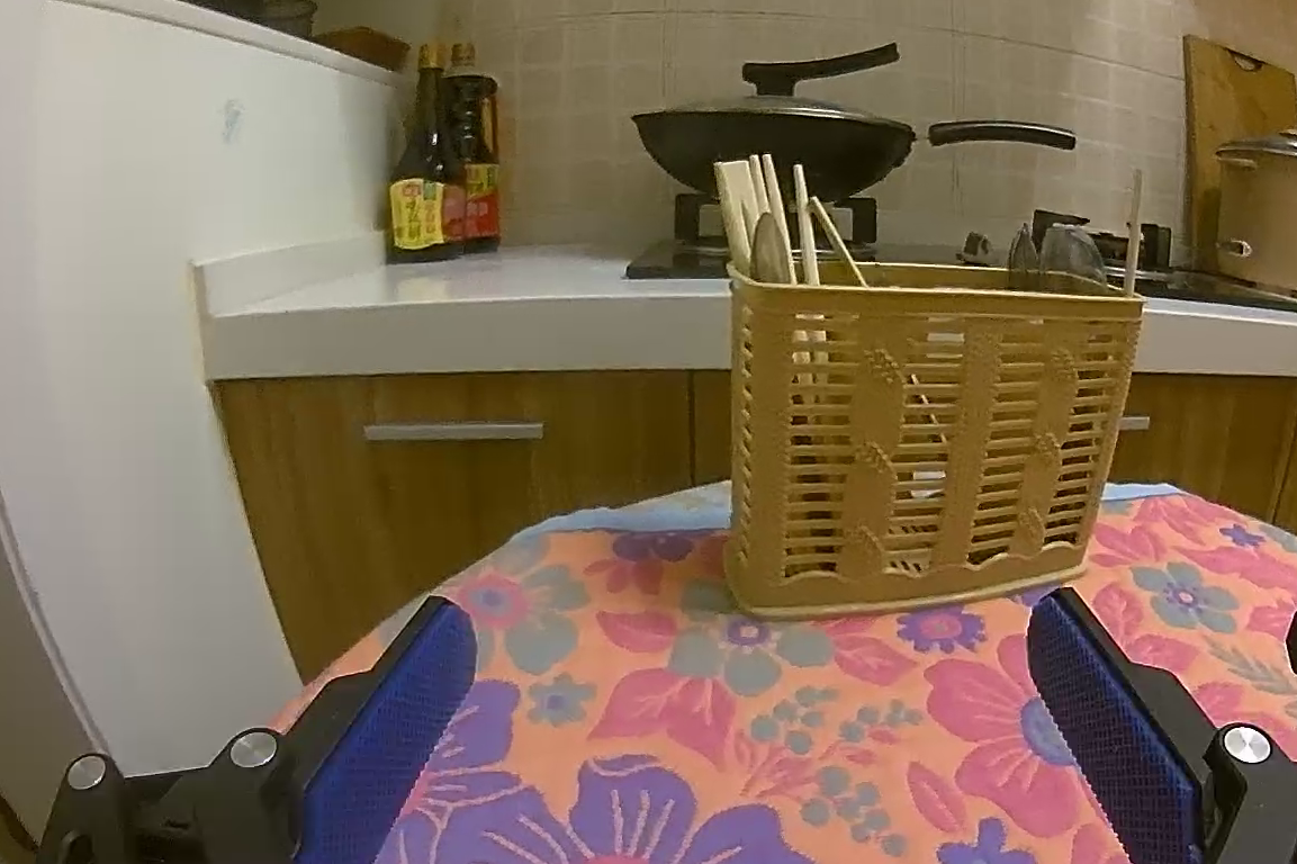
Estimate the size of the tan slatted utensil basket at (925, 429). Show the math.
Physical size ≈ 16.1 cm
Opposite edges: (930, 602), (937, 267)
Size in pixels = √((937 - 930)² + (602 - 267)²) = 335 px
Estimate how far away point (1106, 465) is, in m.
0.306
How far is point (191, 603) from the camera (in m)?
0.394
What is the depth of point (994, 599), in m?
0.307
